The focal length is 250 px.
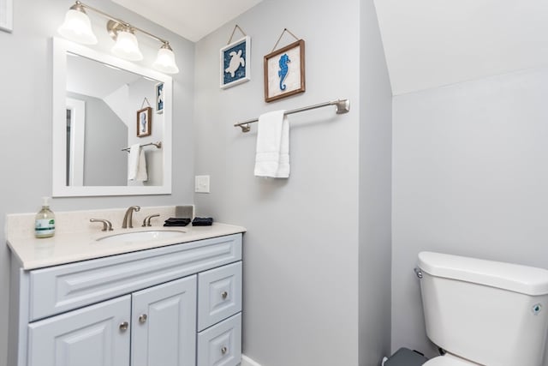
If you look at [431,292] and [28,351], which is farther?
[431,292]

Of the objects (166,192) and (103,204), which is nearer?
(103,204)

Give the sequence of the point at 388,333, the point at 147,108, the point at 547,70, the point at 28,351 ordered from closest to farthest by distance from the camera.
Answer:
the point at 28,351 < the point at 547,70 < the point at 388,333 < the point at 147,108

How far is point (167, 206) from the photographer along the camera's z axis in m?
1.75

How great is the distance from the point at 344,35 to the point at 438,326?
52.7 inches

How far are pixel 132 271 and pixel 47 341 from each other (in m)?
0.30

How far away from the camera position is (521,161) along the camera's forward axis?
43.2 inches

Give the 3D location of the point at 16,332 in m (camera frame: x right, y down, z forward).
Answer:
(-0.86, 0.50, 0.84)

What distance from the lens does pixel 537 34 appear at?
1028mm

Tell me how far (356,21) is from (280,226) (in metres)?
1.02

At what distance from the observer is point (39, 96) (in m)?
1.23

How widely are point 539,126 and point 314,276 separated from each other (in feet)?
3.81

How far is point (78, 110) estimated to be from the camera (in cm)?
135

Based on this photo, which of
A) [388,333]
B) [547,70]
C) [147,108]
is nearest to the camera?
[547,70]

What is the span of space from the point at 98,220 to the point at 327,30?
1.53 metres

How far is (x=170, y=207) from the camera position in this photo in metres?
1.76

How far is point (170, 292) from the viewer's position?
1.13 meters

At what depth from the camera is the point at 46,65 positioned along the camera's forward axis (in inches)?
49.4

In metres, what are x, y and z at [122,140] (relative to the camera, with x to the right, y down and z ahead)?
(-0.93, -0.26, 1.55)

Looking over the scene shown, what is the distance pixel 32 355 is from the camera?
2.57 ft

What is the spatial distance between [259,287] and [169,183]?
0.93 m

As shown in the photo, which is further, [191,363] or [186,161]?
[186,161]

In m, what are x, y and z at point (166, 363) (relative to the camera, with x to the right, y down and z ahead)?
(-0.47, 0.80, 1.11)
